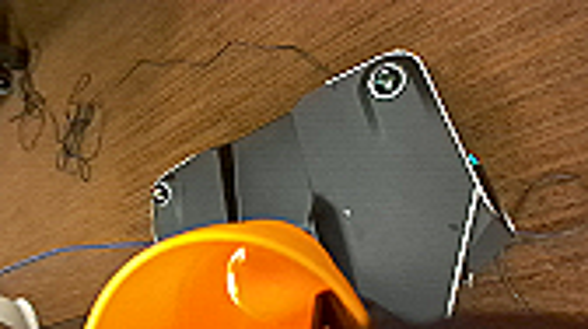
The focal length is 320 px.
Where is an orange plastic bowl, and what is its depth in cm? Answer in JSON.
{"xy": [267, 271], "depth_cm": 16.5}
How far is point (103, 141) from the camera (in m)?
1.187
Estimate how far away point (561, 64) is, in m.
0.575
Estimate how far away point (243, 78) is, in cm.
92.2
